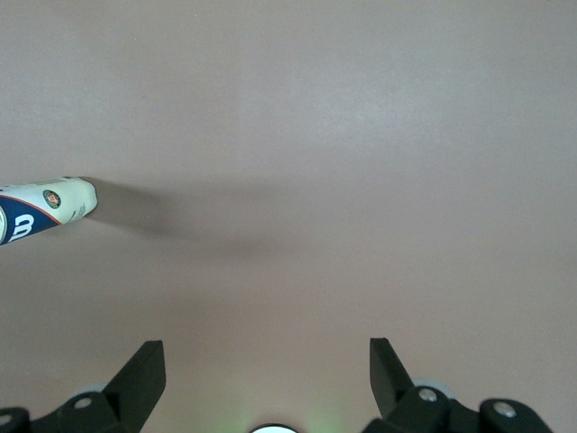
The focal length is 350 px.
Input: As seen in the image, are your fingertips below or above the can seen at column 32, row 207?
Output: The fingertips appear below the can seen at column 32, row 207 in the image.
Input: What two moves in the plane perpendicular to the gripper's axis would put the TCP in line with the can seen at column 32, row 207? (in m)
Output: In the tool frame, pointing the fingers straight at the can seen at column 32, row 207 calls for a shift of 0.327 m left and 0.039 m up.
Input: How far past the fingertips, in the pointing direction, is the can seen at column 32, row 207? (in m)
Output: The remaining forward travel before the fingers are even with the can seen at column 32, row 207 is 0.302 m.
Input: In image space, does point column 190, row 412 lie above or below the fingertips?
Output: In the frame, point column 190, row 412 is below the fingertips.
